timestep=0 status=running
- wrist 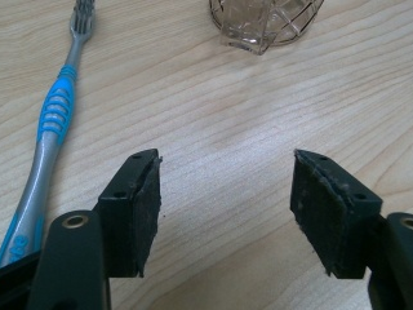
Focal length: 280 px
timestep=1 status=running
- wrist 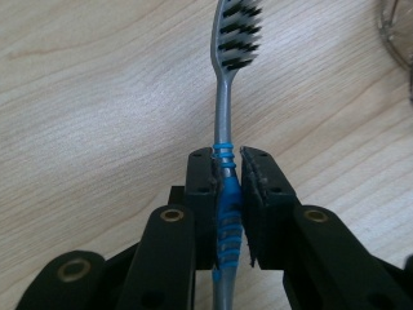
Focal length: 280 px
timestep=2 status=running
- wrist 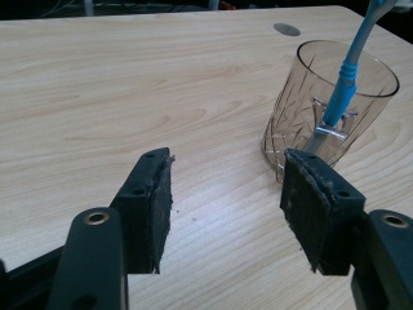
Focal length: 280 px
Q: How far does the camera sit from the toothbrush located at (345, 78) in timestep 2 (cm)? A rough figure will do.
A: ~16 cm.
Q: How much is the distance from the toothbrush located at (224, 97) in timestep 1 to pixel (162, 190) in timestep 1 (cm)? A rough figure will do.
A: ~6 cm.
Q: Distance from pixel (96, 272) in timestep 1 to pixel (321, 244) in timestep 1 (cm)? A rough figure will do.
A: ~5 cm.
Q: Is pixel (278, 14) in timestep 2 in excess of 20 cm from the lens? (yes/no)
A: Yes.
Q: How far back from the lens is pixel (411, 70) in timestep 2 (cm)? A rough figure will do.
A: ~47 cm.
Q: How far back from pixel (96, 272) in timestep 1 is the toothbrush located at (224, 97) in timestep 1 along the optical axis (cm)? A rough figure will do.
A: ~3 cm.
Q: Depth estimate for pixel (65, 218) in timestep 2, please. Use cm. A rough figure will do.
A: ~20 cm.
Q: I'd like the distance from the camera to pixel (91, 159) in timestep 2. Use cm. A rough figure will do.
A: ~23 cm.
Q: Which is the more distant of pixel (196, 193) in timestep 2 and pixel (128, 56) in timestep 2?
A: Pixel (128, 56) in timestep 2.
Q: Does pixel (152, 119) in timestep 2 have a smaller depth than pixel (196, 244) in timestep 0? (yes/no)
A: No.
